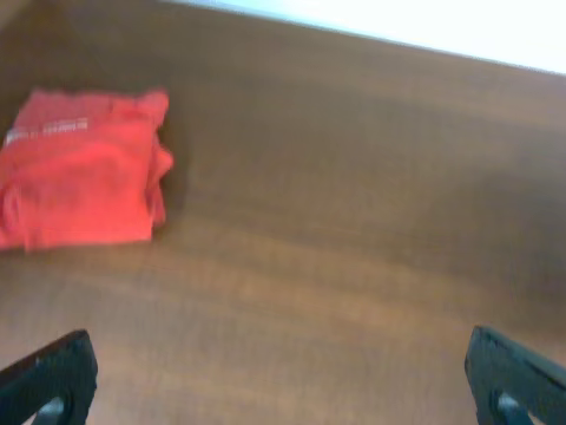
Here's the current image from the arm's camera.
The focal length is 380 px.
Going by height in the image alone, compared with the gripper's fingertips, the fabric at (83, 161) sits higher.
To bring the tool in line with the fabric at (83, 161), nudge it left.
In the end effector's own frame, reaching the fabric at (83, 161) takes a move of 0.215 m left, 0.057 m down and 0.318 m forward.
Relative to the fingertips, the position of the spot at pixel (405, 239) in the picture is higher.
